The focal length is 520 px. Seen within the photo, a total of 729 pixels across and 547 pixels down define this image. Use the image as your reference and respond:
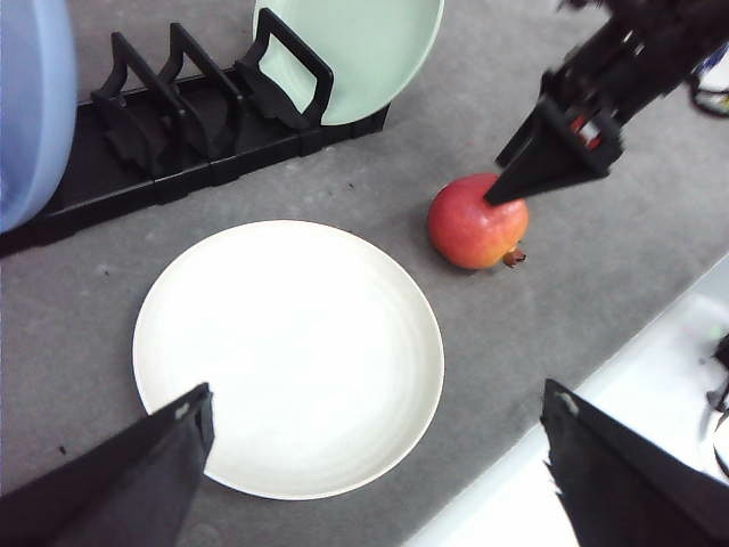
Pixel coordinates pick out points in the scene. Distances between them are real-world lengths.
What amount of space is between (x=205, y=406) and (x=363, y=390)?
25.4 centimetres

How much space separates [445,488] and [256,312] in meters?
0.177

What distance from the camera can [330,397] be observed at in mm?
353

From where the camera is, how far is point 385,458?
0.325 m

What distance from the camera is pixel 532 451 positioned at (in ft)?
1.219

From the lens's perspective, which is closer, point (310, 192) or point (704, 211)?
point (310, 192)

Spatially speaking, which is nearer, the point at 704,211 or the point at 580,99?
the point at 580,99

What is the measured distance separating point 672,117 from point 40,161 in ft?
2.475

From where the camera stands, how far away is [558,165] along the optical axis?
1.171ft

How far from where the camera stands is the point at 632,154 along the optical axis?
64.0 cm

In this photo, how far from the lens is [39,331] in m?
0.331

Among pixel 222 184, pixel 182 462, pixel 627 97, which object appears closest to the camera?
pixel 182 462

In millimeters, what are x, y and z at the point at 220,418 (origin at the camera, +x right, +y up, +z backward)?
(-99, -91, -324)

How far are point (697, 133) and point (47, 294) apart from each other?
780 mm

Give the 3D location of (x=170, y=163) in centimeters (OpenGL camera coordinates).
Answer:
(-16.2, 8.5, -40.4)

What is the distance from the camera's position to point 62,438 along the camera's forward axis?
29.8 cm

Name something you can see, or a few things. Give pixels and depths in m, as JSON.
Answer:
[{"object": "white plate", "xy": [287, 356], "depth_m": 0.362}]

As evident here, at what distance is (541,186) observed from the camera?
37.3 cm
